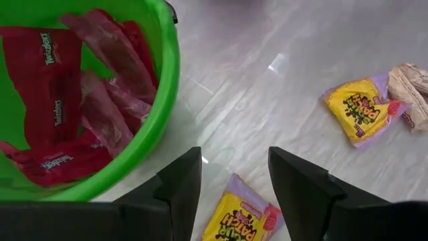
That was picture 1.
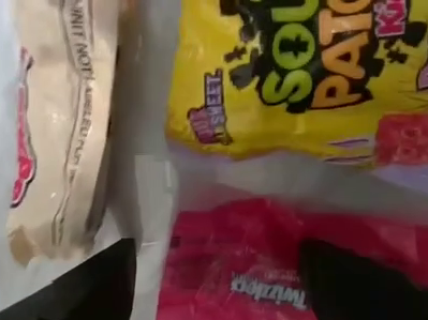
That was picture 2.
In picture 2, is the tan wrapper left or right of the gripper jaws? left
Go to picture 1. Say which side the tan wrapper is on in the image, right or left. right
